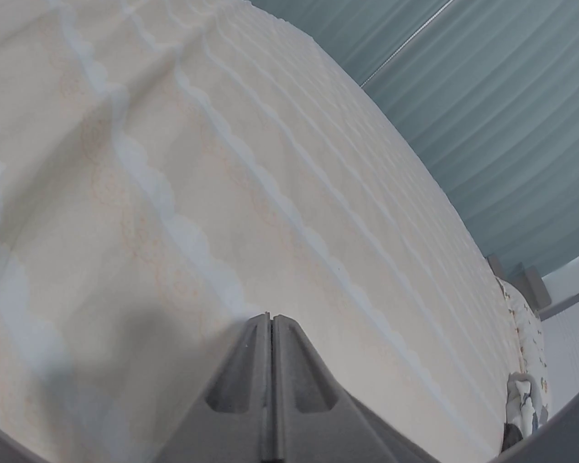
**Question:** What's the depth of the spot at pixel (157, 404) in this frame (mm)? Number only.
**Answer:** 69

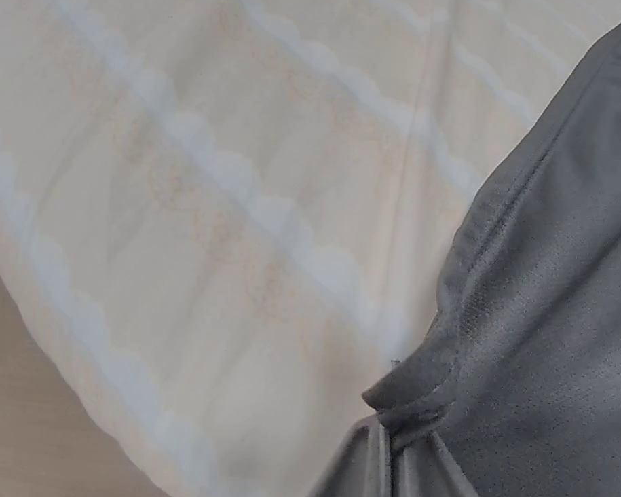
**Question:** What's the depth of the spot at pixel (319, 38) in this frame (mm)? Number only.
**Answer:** 165

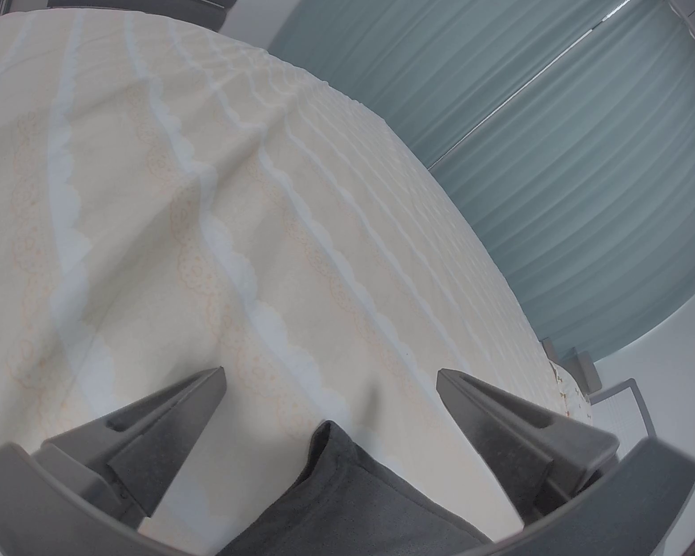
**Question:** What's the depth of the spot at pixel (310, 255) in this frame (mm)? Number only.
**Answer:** 150

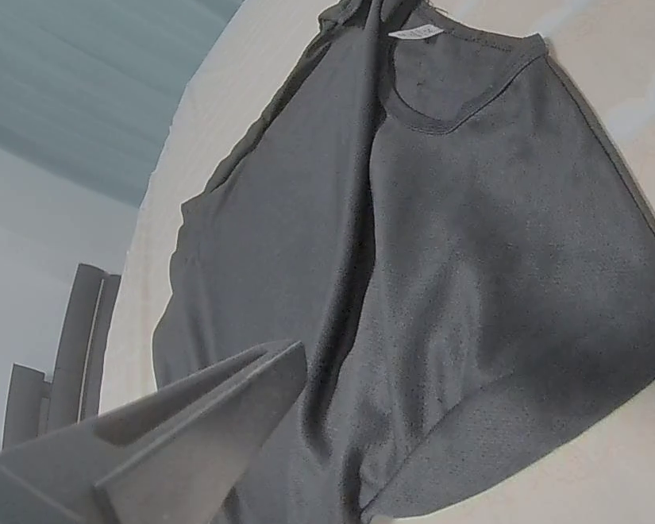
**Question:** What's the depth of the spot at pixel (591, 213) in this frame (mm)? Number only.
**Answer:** 122

